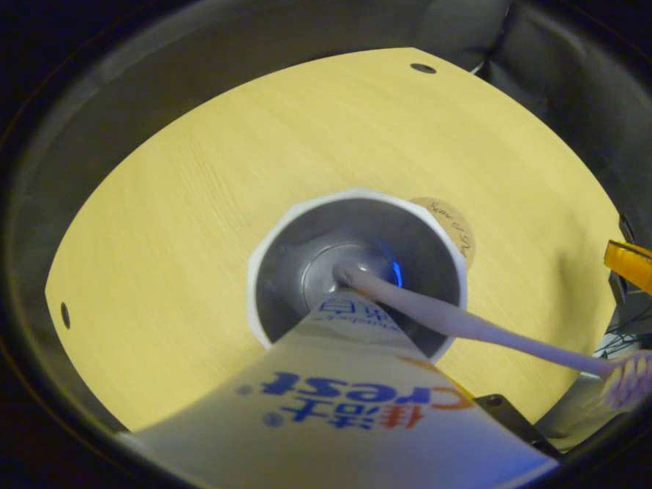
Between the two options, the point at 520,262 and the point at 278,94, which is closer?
the point at 520,262

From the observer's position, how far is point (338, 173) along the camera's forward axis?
22.5 centimetres

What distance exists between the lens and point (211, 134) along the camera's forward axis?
24.9 cm

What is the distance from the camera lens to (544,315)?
16.4 centimetres

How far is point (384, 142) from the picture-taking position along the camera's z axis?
23.6 cm

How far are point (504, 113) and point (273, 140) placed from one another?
0.401 m

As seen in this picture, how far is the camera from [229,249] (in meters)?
0.207

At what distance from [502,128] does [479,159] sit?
12.4cm

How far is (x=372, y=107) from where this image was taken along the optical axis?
25.8 centimetres

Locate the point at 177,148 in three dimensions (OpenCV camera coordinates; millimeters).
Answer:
(-214, -150, 249)

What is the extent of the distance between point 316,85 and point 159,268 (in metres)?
0.351

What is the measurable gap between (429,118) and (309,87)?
18.4 centimetres

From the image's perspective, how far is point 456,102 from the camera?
0.863 feet

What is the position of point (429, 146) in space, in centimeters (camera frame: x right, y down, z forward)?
(12.0, -13.4, 23.4)

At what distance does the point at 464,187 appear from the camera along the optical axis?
21.4 cm

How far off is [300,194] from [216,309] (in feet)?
0.485

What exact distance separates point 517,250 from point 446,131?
7.70 inches

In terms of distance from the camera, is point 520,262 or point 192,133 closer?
point 520,262

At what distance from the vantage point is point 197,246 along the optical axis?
20.9cm

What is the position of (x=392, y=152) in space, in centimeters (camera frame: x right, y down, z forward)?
(7.1, -11.6, 23.0)

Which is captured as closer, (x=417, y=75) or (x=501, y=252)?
(x=501, y=252)
